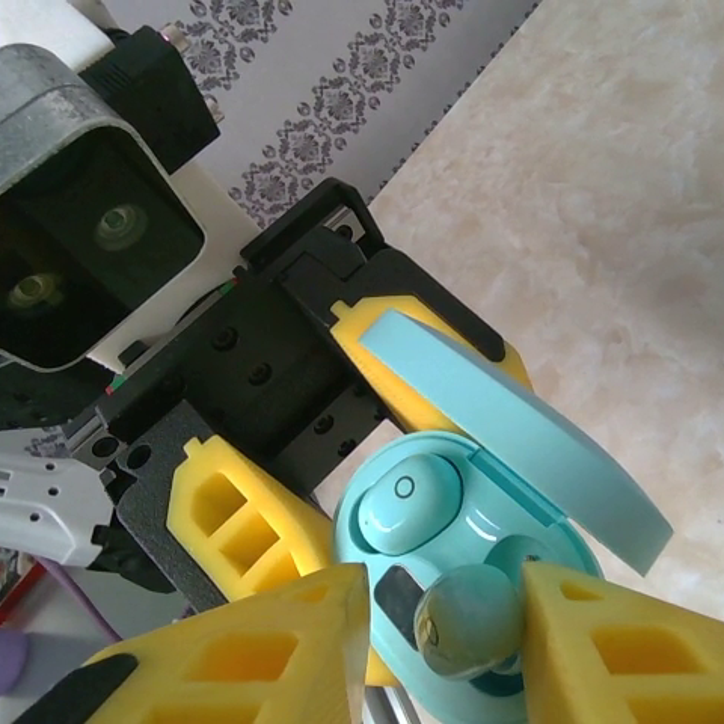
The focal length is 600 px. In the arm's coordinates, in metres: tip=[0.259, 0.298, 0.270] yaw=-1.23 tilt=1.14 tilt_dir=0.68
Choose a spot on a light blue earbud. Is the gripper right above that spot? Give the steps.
Light blue earbud: at (414, 501)
Going straight down, the gripper lands at: (446, 592)
Gap right in the image: about -0.003 m
Gap up in the image: about 0.014 m
Image right, in the arm's axes = (cos(yaw), sin(yaw)) = (cos(-1.23), sin(-1.23)) = (0.334, -0.942)
Image up, in the arm's axes = (-sin(yaw), cos(yaw)) = (0.942, 0.334)
Move = gap right * image right + gap up * image up = -0.003 * (0.334, -0.942) + 0.014 * (0.942, 0.334) = (0.012, 0.008) m
New position = tip + move = (0.259, 0.298) + (0.012, 0.008) = (0.271, 0.306) m
Length of the move = sqrt(0.012^2 + 0.008^2) = 0.014 m
Lined up (within 0.02 m)? 0.014 < 0.02, so yes
